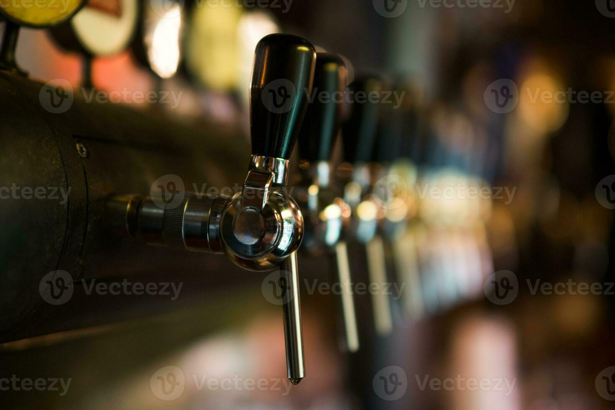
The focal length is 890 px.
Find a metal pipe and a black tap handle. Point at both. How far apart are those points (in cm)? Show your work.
Metal pipe: at (292, 319), depth ≈ 61.1 cm
Black tap handle: at (279, 93), depth ≈ 57.5 cm
Difference in the image plane ≈ 15.1 cm
Depth difference = 61.1 − 57.5 = 3.6 cm
Distance = √(difference in the image plane² + depth difference²) = √(15.1² + 3.6²) = 15.5 cm
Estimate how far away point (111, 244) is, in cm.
63.8
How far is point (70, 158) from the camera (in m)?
0.597
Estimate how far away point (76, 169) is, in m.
0.601
